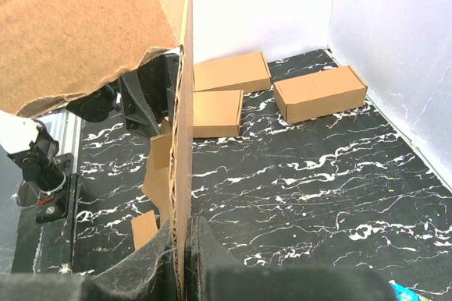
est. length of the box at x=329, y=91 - 191 millimetres
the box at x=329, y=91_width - 107 millimetres
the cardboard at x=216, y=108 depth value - 737 millimetres
